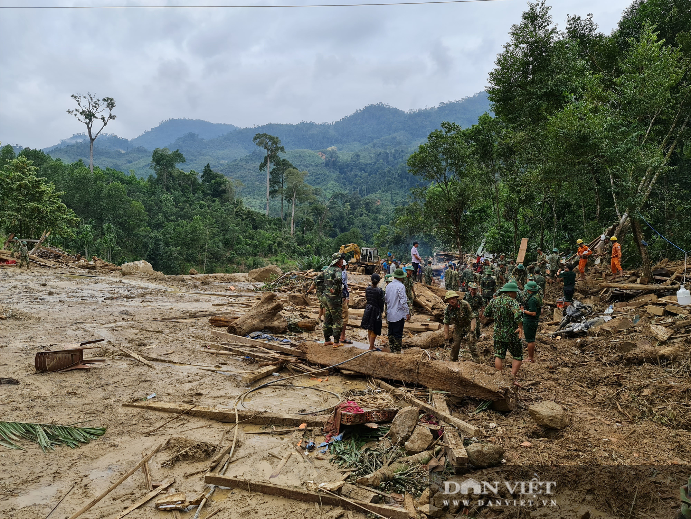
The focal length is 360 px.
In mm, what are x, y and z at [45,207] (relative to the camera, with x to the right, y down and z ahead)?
(-19400, -3336, 23281)

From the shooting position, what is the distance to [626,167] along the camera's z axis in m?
10.8

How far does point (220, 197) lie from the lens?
173 feet

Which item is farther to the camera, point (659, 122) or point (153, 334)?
point (659, 122)

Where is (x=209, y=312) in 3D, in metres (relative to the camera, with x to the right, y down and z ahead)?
(-4.37, 1.71, 11.61)

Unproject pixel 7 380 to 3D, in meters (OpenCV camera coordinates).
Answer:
(-5.18, 1.86, 5.53)

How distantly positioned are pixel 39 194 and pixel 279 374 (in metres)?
25.9

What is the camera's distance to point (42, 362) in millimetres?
5855

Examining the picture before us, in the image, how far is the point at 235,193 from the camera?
56656 millimetres

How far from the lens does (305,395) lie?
5.78 metres

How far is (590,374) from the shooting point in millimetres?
6520

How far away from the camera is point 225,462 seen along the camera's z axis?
3.87 m

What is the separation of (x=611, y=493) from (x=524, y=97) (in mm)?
18390

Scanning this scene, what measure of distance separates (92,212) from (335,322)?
3818cm

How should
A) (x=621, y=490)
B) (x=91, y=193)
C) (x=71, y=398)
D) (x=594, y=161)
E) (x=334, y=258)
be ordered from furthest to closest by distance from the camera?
(x=91, y=193)
(x=594, y=161)
(x=334, y=258)
(x=71, y=398)
(x=621, y=490)

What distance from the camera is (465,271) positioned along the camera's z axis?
12219 mm

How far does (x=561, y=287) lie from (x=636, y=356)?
7840mm

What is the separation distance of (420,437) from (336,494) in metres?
1.24

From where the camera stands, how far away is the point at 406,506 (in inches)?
128

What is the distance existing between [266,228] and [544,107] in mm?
37346

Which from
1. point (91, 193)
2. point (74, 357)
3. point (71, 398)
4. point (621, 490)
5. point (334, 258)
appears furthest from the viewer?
point (91, 193)

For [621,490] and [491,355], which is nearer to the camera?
[621,490]

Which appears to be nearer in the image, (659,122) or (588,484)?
(588,484)
